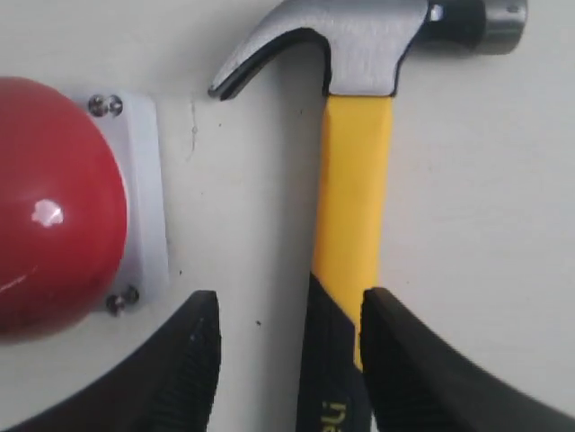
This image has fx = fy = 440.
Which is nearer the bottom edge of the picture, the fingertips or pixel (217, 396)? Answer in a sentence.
Pixel (217, 396) is closer to the bottom edge than the fingertips.

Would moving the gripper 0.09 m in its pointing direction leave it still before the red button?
no

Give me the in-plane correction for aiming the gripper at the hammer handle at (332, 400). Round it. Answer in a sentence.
The offset is 0.02 m right and 0.06 m down.

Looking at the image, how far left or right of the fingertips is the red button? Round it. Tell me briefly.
About 0.08 m left, I think.

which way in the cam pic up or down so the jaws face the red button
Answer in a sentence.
It has to go up to point at the red button.

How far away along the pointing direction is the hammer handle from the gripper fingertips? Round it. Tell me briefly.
About 0.03 m.

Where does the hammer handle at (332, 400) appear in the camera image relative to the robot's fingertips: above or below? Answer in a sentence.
The hammer handle at (332, 400) appears below the robot's fingertips in the camera image.

